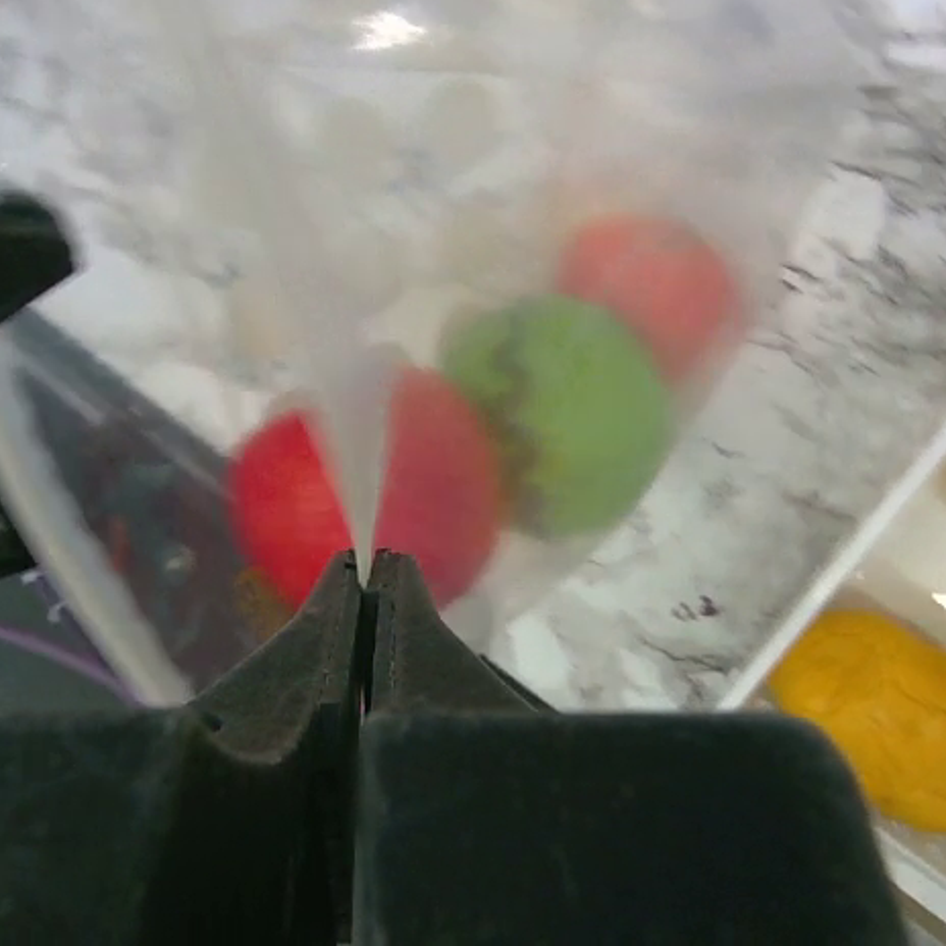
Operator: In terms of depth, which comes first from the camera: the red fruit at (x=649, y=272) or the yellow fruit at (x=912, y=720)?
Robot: the yellow fruit
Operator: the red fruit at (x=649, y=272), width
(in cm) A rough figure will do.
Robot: 5 centimeters
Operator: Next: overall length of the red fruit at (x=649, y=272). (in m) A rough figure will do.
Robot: 0.07 meters
